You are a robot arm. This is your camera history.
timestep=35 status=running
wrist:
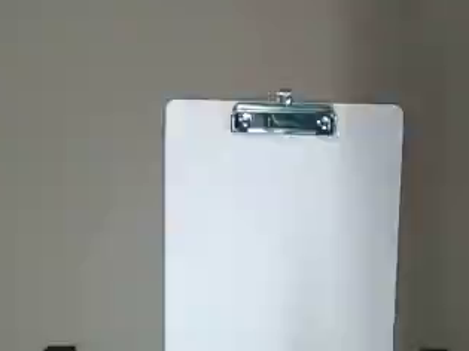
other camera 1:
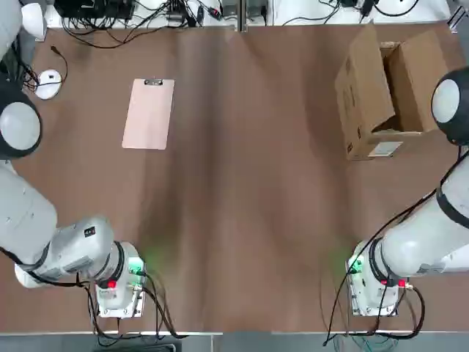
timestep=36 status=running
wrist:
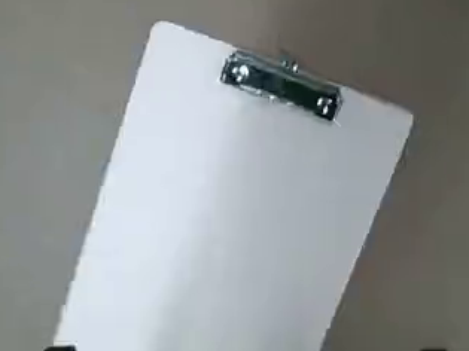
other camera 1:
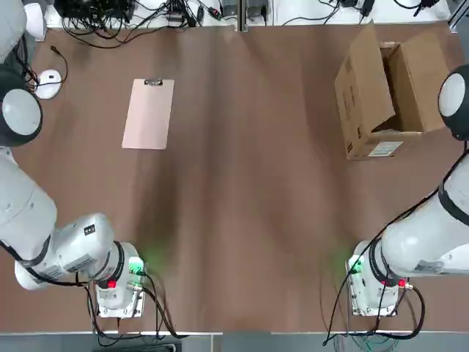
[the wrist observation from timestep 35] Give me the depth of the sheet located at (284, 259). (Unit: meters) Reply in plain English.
About 0.556 m from the camera.

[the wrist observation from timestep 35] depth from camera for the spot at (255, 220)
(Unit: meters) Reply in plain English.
0.556 m or so.

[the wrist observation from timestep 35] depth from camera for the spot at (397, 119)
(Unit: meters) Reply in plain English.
The spot at (397, 119) sits about 0.531 m away.

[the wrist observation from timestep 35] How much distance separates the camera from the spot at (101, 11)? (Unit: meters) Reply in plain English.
Close to 0.555 m.

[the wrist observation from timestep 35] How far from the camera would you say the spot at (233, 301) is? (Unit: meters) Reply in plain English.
Looks like 0.566 m.

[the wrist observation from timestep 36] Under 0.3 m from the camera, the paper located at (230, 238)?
no

